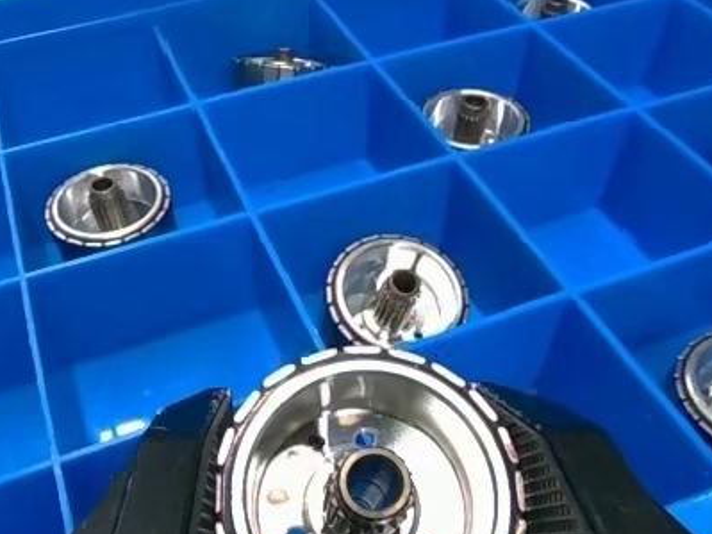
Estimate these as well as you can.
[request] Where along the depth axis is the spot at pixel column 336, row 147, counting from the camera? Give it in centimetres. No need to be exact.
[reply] About 21 cm
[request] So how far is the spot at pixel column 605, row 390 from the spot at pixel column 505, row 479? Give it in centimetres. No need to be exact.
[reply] About 6 cm
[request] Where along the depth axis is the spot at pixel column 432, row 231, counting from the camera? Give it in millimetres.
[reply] About 185 mm
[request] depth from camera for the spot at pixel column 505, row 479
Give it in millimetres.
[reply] About 82 mm
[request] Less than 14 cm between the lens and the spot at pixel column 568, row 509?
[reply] Yes
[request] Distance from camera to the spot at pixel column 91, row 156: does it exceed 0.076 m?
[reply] Yes
